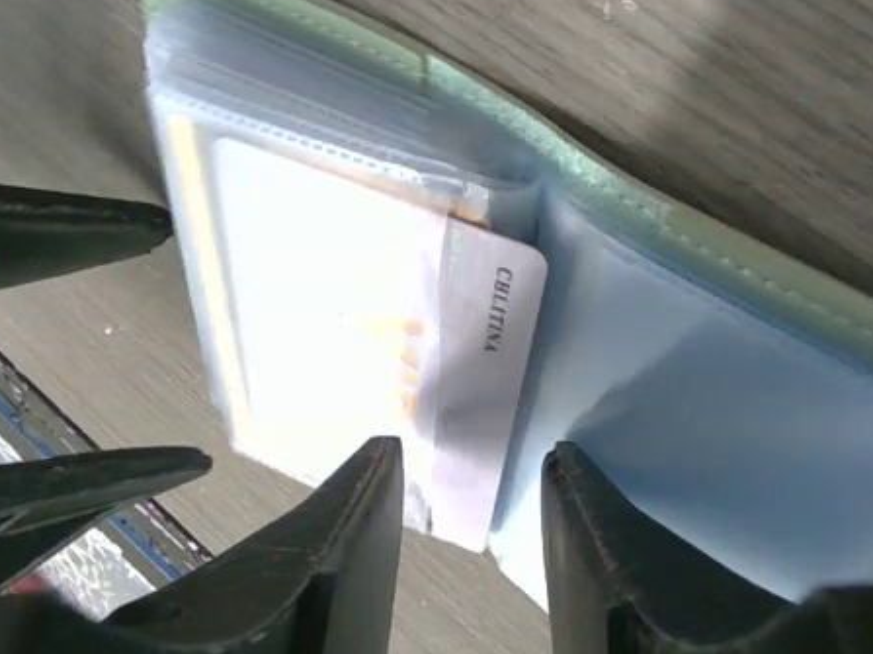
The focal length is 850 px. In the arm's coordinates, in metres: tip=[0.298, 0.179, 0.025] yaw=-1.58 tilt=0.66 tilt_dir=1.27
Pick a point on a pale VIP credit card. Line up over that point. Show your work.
Pale VIP credit card: at (487, 366)
Where the gripper would land: (468, 454)
Offset right in the image ≈ 0.004 m
Offset up in the image ≈ 0.022 m
Image right, in the arm's axes = (cos(yaw), sin(yaw)) = (cos(-1.58), sin(-1.58)) = (-0.009, -1.000)
Image up, in the arm's axes = (-sin(yaw), cos(yaw)) = (1.000, -0.009)
Move = offset right · image right + offset up · image up = 0.004 · (-0.009, -1.000) + 0.022 · (1.000, -0.009) = (0.022, -0.004) m
Goal = tip + move = (0.298, 0.179) + (0.022, -0.004) = (0.320, 0.175) m
Length of the move = √(0.022² + (-0.004)²) = 0.022 m
Lined up before the move (within 0.02 m)? 0.022 ≥ 0.02, so no
